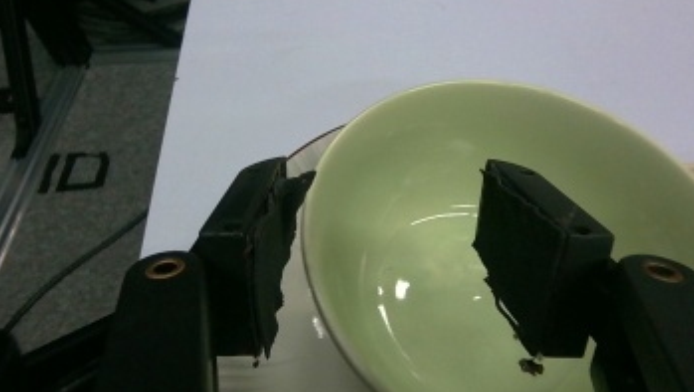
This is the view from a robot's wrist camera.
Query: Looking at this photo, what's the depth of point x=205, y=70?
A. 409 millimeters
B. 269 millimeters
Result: B.
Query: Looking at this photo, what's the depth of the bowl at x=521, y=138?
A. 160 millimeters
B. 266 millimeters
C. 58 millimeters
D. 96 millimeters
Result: A.
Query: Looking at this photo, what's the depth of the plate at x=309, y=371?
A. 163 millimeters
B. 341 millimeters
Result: A.
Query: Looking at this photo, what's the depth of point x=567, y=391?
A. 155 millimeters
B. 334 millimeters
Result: A.
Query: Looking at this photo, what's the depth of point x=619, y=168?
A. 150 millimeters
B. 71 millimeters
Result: A.
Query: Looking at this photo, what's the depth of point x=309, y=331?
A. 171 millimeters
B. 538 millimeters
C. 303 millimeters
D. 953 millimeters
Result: A.
